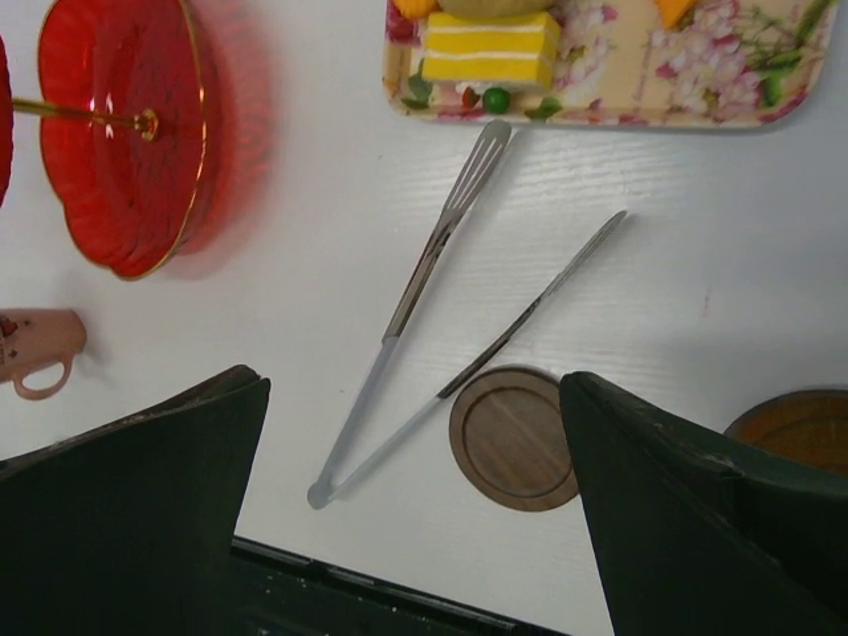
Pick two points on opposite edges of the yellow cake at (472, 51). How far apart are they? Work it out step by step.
Real size ~ 6.9 cm
Edges: (423, 51), (557, 51)
Apparent size = 557 - 423 = 134 px
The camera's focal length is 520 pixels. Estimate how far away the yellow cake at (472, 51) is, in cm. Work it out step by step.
Depth = focal length * real size / apparent size = 520 * 6.9 / 134 = 26.8 cm
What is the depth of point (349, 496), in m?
0.39
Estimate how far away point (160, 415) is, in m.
0.10
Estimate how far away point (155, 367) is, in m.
0.47
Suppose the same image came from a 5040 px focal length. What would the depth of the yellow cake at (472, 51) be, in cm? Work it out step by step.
Depth = focal length * real size / apparent size = 5040 * 6.9 / 134 = 259.5 cm
